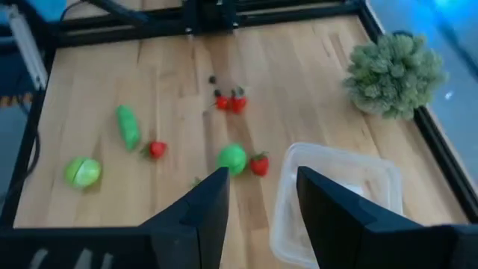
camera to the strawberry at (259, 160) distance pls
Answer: It's 39.8 centimetres away.
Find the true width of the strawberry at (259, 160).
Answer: Around 3.1 centimetres, I'd say.
